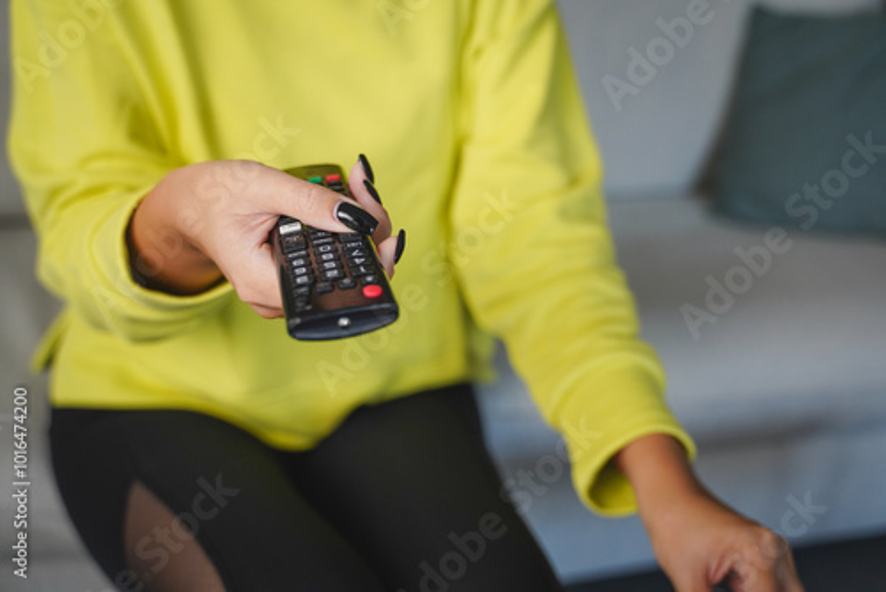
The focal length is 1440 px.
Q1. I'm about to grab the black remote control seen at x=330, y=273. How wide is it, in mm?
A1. 45

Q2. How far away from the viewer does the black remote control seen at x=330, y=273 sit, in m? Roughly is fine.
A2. 0.64

